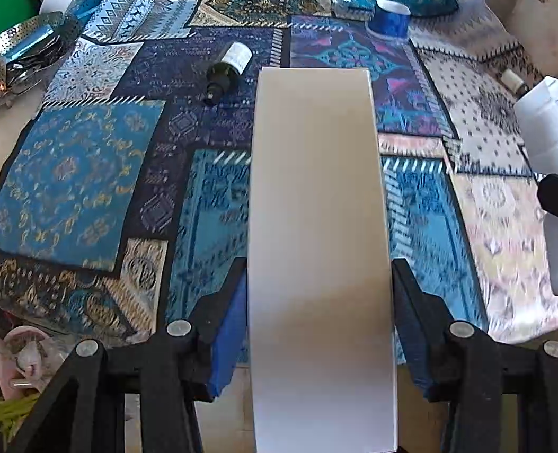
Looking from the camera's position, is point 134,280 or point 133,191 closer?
point 134,280

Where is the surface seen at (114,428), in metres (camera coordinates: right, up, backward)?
(-0.041, -0.050, -0.061)

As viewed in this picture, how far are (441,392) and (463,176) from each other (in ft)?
0.895

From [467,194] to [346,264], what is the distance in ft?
0.741

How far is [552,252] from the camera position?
11.2 centimetres

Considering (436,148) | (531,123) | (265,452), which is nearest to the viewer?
(265,452)

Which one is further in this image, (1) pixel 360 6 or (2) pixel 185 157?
(1) pixel 360 6

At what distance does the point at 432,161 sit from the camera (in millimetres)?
287

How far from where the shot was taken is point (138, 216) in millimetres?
247

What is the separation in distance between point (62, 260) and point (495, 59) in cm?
61.5

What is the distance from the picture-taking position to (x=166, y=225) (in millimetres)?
244

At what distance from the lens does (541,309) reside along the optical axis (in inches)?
8.35

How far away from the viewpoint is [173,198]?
25.7 cm

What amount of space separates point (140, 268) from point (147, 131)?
13.9 centimetres

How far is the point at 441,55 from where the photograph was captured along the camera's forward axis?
0.393 metres

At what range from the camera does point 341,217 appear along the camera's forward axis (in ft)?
0.367

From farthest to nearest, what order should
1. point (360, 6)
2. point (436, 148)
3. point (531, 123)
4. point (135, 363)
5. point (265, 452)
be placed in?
1. point (360, 6)
2. point (436, 148)
3. point (531, 123)
4. point (265, 452)
5. point (135, 363)

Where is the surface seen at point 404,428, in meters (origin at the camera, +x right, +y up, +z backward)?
(0.321, -0.578, -0.734)

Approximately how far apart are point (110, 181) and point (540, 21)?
591mm

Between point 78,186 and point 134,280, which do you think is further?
point 78,186

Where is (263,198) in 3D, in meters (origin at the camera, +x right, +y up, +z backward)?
(-0.005, 0.010, -0.116)

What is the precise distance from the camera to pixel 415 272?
0.232 meters

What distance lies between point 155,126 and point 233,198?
0.118m
